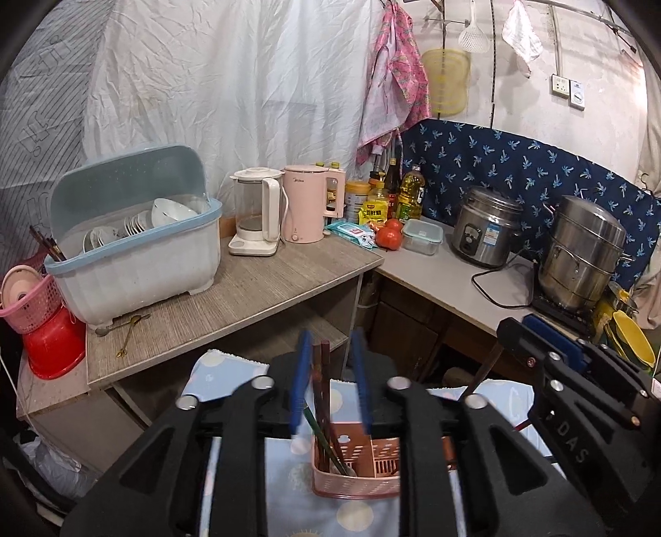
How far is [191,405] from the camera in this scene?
2.52 inches

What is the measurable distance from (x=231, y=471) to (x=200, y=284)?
0.541 metres

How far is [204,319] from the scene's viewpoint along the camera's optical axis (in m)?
0.457

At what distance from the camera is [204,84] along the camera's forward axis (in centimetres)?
49.6

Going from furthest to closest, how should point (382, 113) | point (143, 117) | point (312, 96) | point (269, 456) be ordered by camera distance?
1. point (382, 113)
2. point (312, 96)
3. point (143, 117)
4. point (269, 456)

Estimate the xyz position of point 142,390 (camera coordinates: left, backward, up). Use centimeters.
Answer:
(50.9, -48.6, -33.0)

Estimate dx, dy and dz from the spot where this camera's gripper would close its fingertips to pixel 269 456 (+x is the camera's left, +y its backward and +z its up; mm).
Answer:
(90, -161, -243)

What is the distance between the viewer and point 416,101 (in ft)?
3.231

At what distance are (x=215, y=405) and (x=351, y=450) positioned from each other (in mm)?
277

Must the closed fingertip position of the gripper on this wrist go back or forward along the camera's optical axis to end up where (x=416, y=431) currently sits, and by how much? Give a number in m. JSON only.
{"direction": "back", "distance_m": 0.075}

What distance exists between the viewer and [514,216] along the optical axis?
0.714 m

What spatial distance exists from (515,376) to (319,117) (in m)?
1.128

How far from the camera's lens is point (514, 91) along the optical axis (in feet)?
2.386

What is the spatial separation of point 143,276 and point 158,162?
0.885ft

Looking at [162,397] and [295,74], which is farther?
[295,74]

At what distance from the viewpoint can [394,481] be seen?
177 mm

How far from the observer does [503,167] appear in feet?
2.794

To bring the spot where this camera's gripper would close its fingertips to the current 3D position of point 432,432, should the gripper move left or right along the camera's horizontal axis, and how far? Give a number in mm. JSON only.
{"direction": "right", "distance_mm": 28}

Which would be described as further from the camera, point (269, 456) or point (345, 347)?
point (345, 347)

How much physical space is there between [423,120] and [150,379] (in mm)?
1534

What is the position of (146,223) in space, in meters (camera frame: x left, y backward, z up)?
(0.453, -0.500, 0.111)

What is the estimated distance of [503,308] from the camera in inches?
24.22

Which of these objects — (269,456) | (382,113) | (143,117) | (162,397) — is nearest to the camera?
(269,456)

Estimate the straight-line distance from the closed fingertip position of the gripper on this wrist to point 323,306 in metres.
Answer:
0.867

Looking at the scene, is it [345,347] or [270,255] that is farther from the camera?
[345,347]

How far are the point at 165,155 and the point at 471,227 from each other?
3.079 ft

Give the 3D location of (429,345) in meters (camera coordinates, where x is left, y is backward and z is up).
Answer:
(-0.358, -0.851, -0.284)
